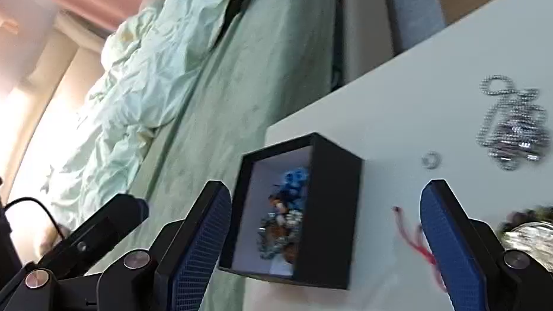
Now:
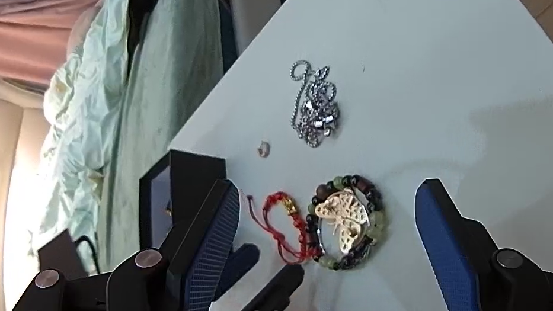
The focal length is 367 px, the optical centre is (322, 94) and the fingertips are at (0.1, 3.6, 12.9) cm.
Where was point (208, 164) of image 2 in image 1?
[347, 161]
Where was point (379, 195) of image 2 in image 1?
out of view
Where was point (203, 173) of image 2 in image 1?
[339, 168]
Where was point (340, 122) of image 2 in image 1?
[547, 151]
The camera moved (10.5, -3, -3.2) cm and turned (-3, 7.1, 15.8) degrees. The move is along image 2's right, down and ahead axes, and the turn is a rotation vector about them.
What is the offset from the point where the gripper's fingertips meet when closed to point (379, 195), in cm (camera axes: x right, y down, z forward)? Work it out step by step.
In image 1: out of view, so can't triangulate
Estimated depth ≈ 20.2 cm
Right of the camera ≈ 3.3 cm
Down from the camera ≈ 5.7 cm
Offset = (right, down, depth) − fingertips = (3.3, 5.7, 20.2) − (0.1, 3.6, 12.9) = (3.2, 2.1, 7.3) cm
Is that point where the fingertips would close? no
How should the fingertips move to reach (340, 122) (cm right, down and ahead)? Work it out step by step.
In image 1: (547, 151)
Lens distortion: too large to triangulate
Estimated depth ≈ 24.1 cm
Right of the camera = (x − centre x) × depth ÷ focal length = (340 − 322) × 24.1 ÷ 367 = 1.2 cm
Down from the camera = (y − centre y) × depth ÷ focal length = (122 − 94) × 24.1 ÷ 367 = 1.8 cm
Offset = (right, down, depth) − fingertips = (1.2, 1.8, 24.1) − (0.1, 3.6, 12.9) = (1.1, -1.8, 11.2) cm
Is that point where the fingertips would close? no
